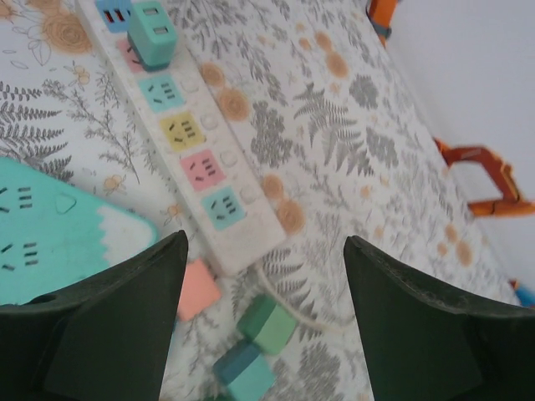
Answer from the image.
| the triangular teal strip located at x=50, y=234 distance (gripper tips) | 0.184 metres |
